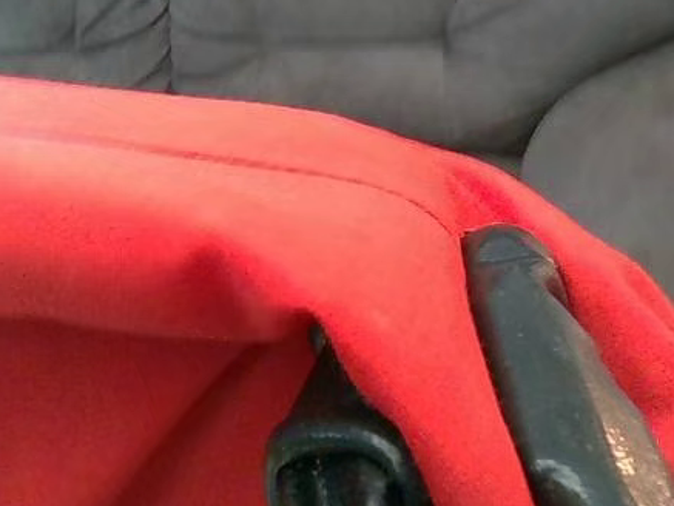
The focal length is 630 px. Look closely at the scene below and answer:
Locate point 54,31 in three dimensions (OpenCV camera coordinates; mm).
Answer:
(-392, -307, 838)

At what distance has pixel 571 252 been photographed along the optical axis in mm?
96

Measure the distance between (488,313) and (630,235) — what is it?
1.371 feet

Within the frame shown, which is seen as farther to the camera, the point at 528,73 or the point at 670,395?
the point at 528,73

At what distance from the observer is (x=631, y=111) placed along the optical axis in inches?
21.84

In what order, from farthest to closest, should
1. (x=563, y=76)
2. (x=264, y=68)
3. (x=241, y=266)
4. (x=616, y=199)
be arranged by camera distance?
1. (x=264, y=68)
2. (x=563, y=76)
3. (x=616, y=199)
4. (x=241, y=266)

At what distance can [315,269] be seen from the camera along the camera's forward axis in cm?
6.0

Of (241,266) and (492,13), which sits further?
(492,13)

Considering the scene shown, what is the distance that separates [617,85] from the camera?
605mm

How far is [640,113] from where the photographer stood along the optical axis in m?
0.545

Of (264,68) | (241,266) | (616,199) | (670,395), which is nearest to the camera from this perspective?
(241,266)

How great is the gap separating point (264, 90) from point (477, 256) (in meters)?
0.729

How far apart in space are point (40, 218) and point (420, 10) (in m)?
0.672

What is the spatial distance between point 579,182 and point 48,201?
518mm

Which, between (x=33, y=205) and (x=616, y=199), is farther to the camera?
(x=616, y=199)

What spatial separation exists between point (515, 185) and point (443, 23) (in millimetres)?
617

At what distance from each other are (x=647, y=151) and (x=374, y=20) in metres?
0.336

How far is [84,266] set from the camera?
63 mm

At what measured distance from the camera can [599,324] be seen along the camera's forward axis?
90mm

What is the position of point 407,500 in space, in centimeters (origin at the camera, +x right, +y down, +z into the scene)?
(0.6, 2.2, 5.7)

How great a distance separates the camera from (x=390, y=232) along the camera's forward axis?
6.6 centimetres

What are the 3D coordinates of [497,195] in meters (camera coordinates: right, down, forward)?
(0.026, -0.009, 0.101)

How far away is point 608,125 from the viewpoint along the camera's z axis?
1.828 ft
